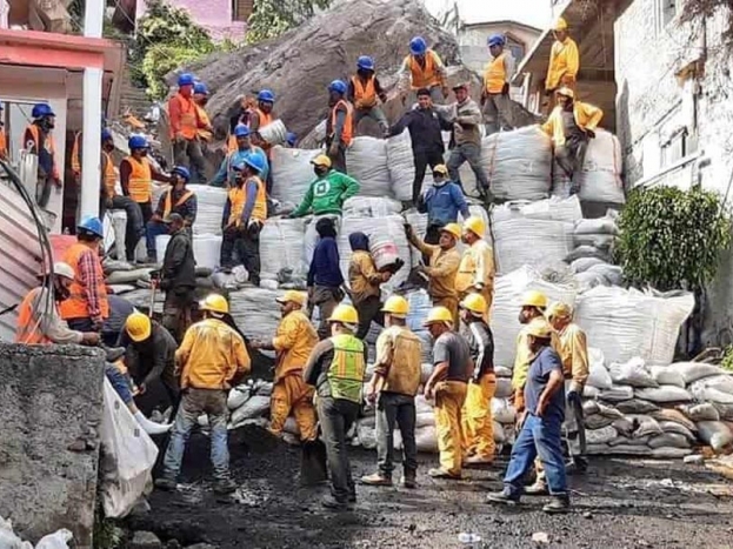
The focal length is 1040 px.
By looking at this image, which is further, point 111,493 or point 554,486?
point 554,486

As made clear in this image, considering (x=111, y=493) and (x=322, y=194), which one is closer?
(x=111, y=493)

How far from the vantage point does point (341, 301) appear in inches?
357

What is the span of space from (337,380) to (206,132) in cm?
656

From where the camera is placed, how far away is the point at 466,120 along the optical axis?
11.9 m

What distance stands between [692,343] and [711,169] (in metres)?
1.88

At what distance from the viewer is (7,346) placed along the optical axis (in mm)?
4515

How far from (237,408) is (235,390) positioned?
158 mm

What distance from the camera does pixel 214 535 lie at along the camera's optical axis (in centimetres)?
582

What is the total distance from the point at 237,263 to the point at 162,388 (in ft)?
8.79

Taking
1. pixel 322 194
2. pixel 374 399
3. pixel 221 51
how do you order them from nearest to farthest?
pixel 374 399
pixel 322 194
pixel 221 51

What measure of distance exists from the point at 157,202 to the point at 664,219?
17.9 ft

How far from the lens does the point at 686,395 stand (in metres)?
8.75

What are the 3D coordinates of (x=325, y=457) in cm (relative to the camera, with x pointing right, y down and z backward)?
(-30, 132, -744)

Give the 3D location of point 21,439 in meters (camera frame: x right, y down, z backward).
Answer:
(-1.51, 0.72, -4.52)

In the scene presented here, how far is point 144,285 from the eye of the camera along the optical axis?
9.76m

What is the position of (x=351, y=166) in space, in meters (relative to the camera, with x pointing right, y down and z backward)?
(-0.19, -1.35, -12.94)

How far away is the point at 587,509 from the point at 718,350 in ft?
13.4

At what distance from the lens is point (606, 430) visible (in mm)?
8437

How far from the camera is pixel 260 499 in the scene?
6861 mm

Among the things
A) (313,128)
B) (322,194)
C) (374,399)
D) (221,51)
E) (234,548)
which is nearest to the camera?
(234,548)

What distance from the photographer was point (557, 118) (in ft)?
42.4

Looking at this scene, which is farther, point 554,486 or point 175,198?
point 175,198
